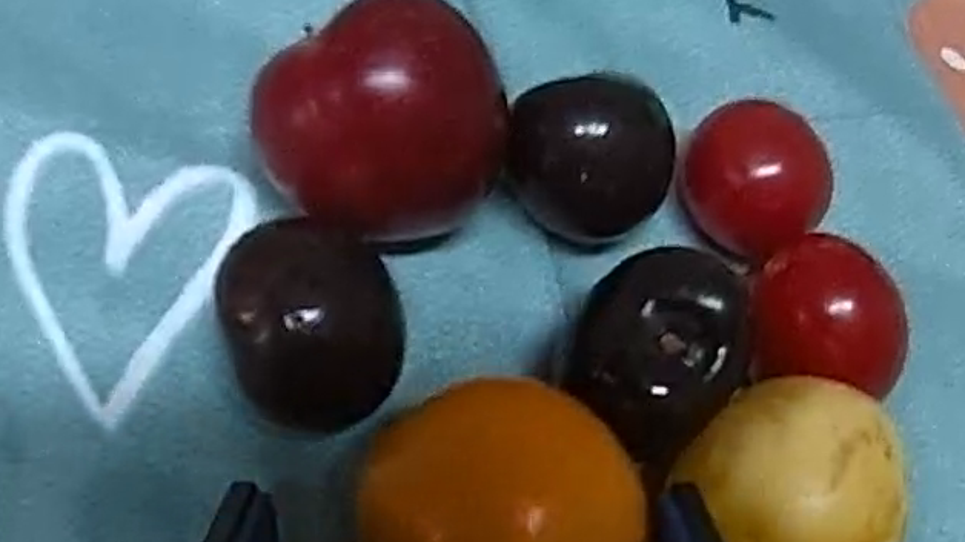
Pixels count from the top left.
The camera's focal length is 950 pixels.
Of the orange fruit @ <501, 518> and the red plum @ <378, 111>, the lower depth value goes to the orange fruit.
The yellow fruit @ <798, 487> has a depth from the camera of 117 millimeters.
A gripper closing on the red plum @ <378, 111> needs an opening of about 37 millimeters.
